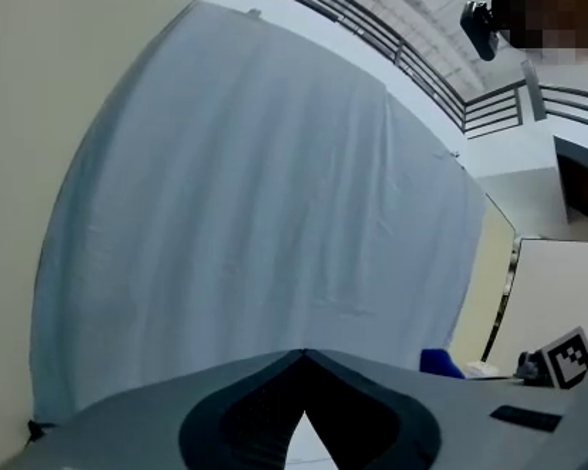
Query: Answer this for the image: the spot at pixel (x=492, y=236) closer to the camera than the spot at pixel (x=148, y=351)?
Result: Nope
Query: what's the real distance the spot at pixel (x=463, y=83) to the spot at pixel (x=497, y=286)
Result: Just about 3.98m.
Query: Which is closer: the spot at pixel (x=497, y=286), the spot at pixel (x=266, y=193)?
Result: The spot at pixel (x=266, y=193).
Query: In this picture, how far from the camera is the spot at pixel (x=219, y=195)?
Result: I'd say 0.61m.
